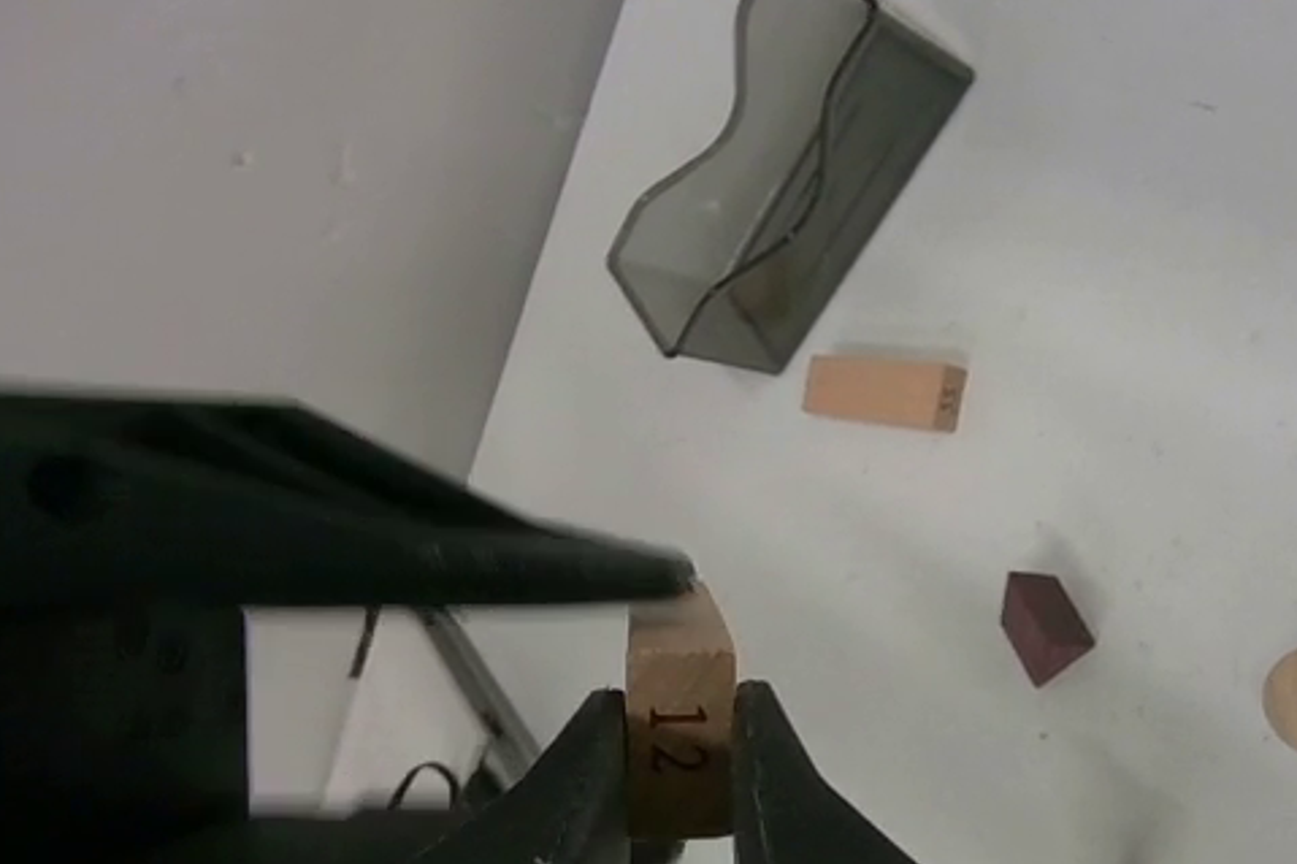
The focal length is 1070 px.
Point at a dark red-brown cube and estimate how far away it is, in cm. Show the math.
Position in the image: (1041, 621)
Endpoints: (1010, 573), (1066, 665)
Size in the image = √((1066 − 1010)² + (665 − 573)²) = 108 px
True size ≈ 3.6 cm
Distance = focal length × true size ÷ size in the image = 1070 × 3.6 ÷ 108 = 35.7 cm
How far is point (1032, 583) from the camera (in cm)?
36.3
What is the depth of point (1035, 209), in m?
0.392
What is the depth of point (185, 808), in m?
0.171
